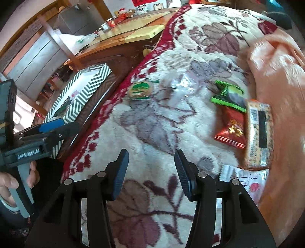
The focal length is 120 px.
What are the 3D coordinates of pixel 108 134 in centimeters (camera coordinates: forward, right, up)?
(22.5, -8.4, -2.0)

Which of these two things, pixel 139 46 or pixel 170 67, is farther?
pixel 139 46

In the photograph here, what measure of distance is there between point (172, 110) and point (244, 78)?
7.92 inches

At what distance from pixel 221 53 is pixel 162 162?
0.348m

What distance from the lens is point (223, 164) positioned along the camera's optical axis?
130 mm

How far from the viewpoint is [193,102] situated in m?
0.195

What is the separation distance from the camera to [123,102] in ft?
0.833

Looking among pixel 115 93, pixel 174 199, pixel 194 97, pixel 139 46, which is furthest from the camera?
pixel 139 46

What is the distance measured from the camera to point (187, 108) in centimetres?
19.3

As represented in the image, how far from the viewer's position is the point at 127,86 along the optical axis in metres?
0.290

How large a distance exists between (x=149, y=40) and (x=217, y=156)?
556 millimetres

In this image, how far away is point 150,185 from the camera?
154 millimetres

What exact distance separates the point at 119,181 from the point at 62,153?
27.0cm

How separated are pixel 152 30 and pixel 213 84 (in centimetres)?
45.4

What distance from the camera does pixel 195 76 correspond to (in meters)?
0.223

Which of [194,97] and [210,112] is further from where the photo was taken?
[194,97]

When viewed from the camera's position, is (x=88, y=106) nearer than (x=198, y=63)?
No

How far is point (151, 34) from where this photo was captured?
16.26 inches

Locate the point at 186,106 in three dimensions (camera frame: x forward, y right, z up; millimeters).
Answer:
(195, 61, 31)

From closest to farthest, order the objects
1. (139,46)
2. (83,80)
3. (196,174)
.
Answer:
(196,174)
(83,80)
(139,46)

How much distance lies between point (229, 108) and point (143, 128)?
142mm

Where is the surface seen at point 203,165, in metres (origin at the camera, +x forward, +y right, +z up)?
(0.139, 0.071, -0.055)

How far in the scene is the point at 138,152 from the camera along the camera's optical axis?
183 millimetres
